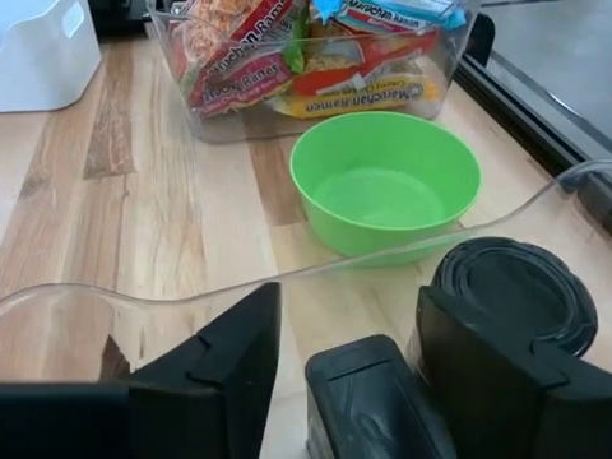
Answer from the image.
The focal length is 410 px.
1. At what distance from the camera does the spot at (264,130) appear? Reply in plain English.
From the lens, the spot at (264,130) is about 36.1 centimeters away.
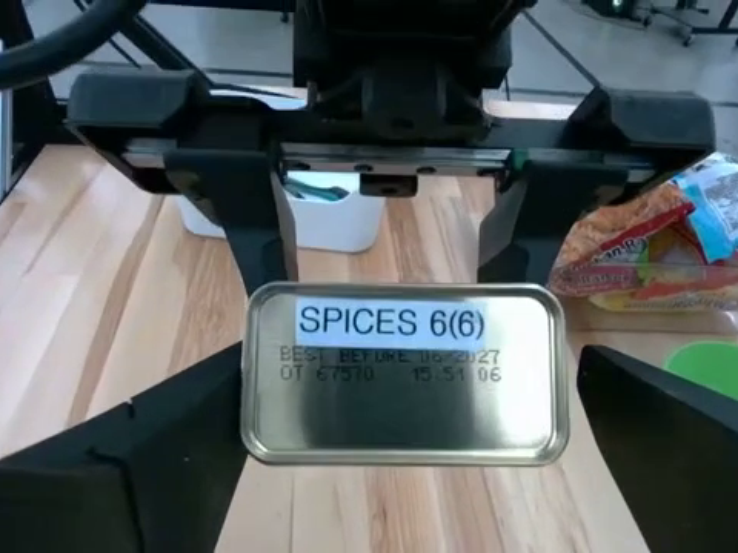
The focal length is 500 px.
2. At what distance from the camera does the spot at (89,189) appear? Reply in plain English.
From the lens, the spot at (89,189) is about 49.4 centimeters away.
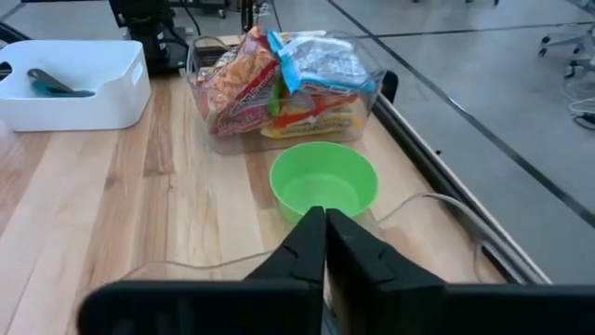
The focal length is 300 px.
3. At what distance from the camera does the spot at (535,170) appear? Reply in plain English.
From the lens, the spot at (535,170) is about 175.5 centimeters away.
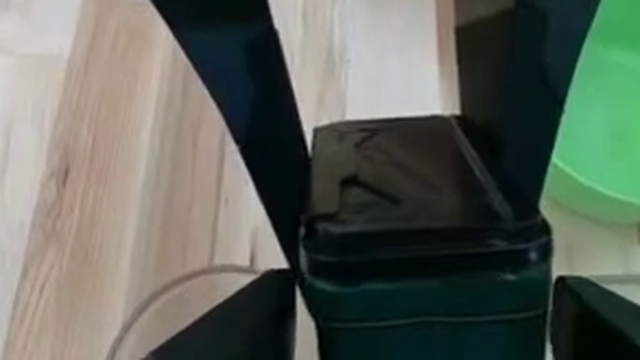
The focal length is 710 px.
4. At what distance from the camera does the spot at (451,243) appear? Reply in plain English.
From the lens, the spot at (451,243) is about 8.5 centimeters away.
